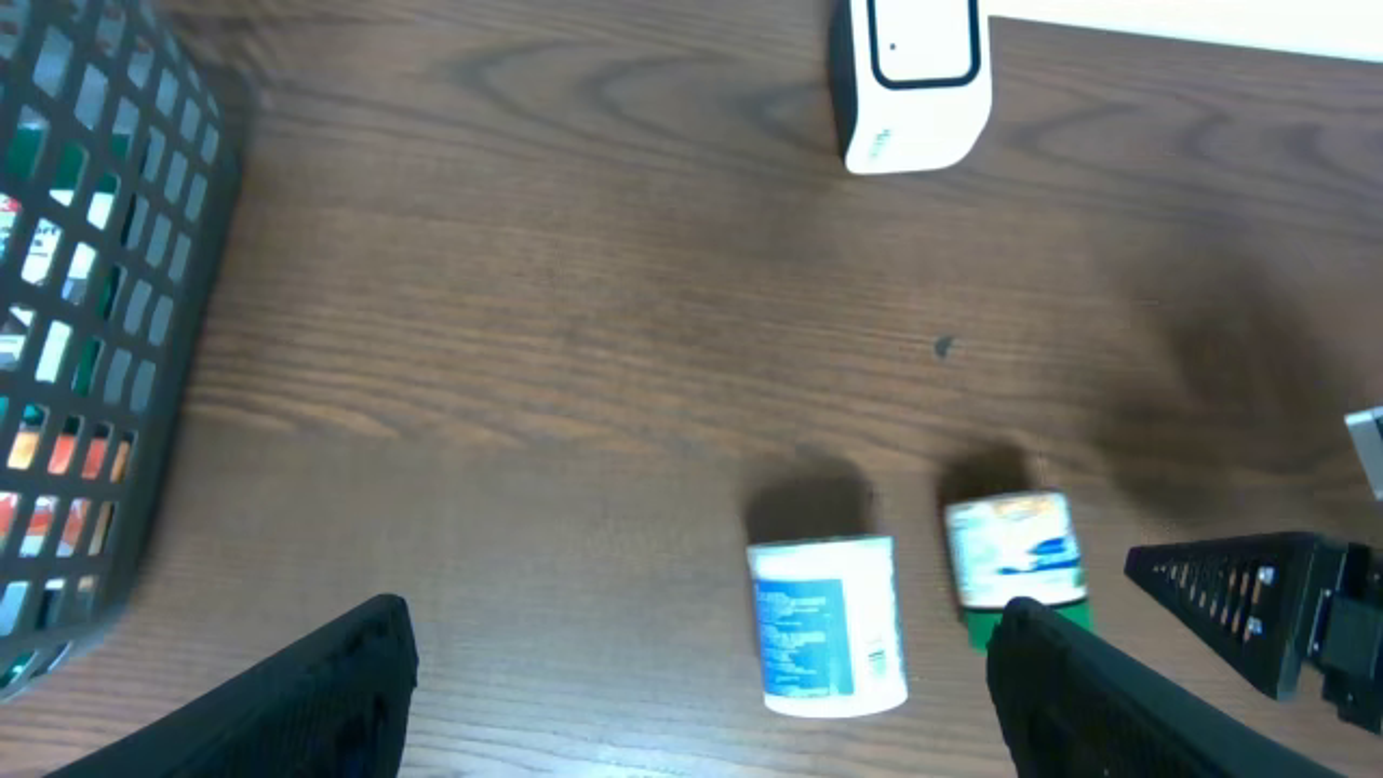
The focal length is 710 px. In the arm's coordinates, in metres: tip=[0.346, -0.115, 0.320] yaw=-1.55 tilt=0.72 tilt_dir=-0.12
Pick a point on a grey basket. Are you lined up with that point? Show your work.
Grey basket: at (117, 150)
Where the gripper would land if lowered vertically: (627, 584)
Gap right in the image ≈ -0.257 m
Gap up in the image ≈ 0.204 m
Image right, in the arm's axes = (cos(yaw), sin(yaw)) = (cos(-1.55), sin(-1.55)) = (0.021, -1.000)
Image up, in the arm's axes = (-sin(yaw), cos(yaw)) = (1.000, 0.021)
Move = gap right × image right + gap up × image up = -0.257 × (0.021, -1.000) + 0.204 × (1.000, 0.021) = (0.199, 0.261) m
Target = tip + move = (0.346, -0.115) + (0.199, 0.261) = (0.545, 0.146) m
Length of the move = √(0.199² + 0.261²) = 0.328 m
Lined up (within 0.02 m)? 0.328 ≥ 0.02, so no
